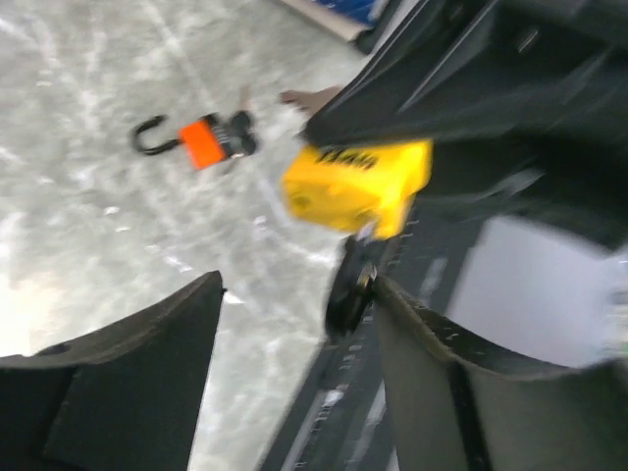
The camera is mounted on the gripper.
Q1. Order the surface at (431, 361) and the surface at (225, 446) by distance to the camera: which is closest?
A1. the surface at (431, 361)

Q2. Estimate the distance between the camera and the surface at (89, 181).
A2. around 13.4 inches

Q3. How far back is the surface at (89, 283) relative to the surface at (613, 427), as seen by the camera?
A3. around 11.7 inches

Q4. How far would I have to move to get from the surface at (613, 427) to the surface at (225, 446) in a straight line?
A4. around 15.9 inches

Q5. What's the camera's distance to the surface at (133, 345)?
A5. around 3.1 inches

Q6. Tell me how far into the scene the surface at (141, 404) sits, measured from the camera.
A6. around 3.2 inches

